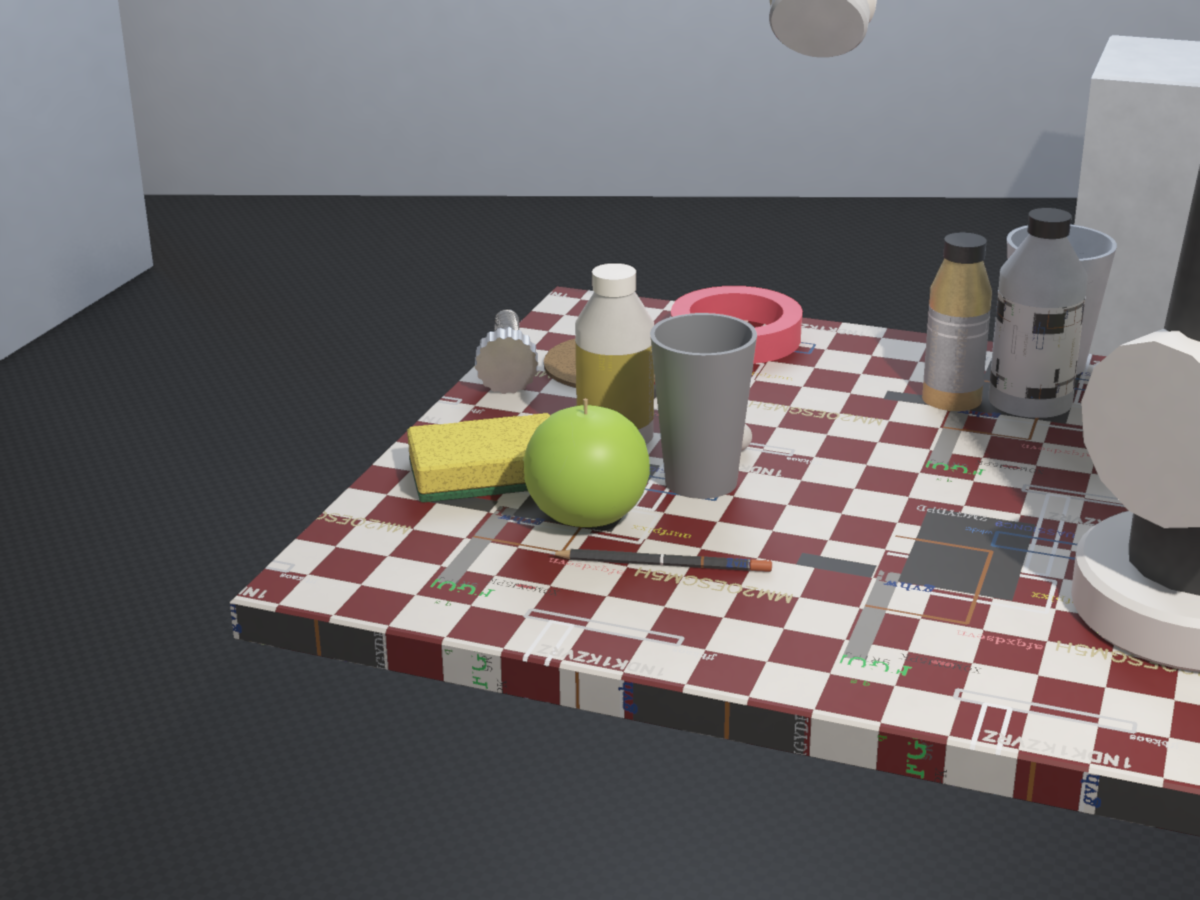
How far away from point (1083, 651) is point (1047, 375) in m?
0.317

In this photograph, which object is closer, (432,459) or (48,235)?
(432,459)

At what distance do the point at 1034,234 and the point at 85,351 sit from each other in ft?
7.341

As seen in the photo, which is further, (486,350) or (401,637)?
(486,350)

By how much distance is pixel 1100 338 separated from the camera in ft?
8.914

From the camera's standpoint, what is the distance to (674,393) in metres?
1.180

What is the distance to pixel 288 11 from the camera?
372.4 centimetres

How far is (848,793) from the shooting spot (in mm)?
2022

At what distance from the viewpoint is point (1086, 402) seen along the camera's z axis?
1.026 metres

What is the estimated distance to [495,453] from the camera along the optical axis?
122.1cm

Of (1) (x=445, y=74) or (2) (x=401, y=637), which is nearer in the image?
(2) (x=401, y=637)

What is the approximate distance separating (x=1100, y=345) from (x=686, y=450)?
1685 mm

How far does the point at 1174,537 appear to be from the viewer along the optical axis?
102.5cm

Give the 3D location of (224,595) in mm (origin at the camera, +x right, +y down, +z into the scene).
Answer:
(-507, 196, 2418)

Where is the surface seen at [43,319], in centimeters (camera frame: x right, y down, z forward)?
(-100.0, -23.4, 321.7)

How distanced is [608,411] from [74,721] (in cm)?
123.4

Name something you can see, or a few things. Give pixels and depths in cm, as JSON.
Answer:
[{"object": "bolt", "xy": [506, 356], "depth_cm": 135.5}, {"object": "bottle", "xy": [616, 349], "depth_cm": 124.4}]

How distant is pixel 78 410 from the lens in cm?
294.2
